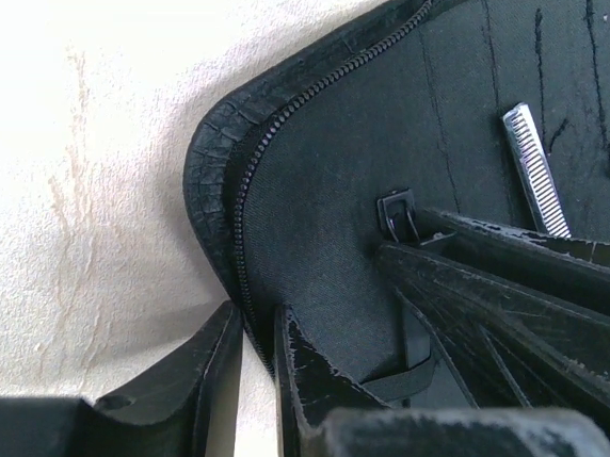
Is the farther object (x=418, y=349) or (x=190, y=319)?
(x=418, y=349)

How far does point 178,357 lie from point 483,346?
76mm

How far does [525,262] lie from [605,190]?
9.8 cm

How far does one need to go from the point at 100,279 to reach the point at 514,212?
0.15 m

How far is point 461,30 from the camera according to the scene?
0.14 m

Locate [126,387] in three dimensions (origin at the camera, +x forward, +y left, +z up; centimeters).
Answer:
(7.8, 3.1, -2.8)

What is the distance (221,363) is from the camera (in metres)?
0.10

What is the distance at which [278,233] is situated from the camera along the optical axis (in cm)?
14.2

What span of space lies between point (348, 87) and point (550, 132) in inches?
3.33

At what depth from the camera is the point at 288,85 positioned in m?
0.13

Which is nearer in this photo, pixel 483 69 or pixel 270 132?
pixel 270 132

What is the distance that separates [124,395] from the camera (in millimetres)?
73

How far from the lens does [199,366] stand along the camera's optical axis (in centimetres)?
8.8

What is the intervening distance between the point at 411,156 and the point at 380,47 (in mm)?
36

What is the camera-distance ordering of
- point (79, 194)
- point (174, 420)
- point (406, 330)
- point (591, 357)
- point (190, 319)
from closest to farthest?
point (174, 420) → point (591, 357) → point (79, 194) → point (190, 319) → point (406, 330)

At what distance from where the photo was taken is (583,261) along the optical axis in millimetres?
109

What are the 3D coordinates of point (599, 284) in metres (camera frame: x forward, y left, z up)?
(0.104, -0.066, -0.013)

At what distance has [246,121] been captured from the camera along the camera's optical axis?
12.6cm

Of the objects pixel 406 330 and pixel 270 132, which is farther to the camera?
pixel 406 330

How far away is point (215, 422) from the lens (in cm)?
8.5

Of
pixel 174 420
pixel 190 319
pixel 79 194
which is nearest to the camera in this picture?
pixel 174 420

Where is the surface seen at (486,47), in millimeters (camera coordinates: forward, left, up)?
(150, -58, 58)

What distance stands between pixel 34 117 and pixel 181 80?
0.04m
